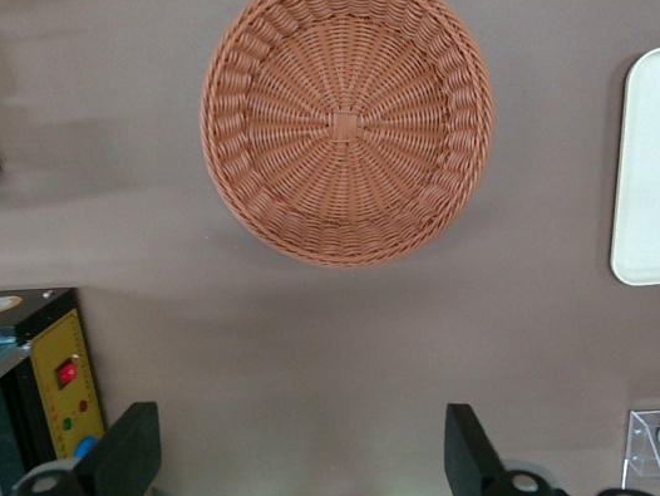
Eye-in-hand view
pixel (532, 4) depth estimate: 50 cm
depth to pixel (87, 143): 55 cm
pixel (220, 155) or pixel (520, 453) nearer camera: Pixel (220, 155)
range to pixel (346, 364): 62 cm
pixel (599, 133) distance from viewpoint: 53 cm
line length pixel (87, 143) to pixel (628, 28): 60 cm
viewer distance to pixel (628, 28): 51 cm
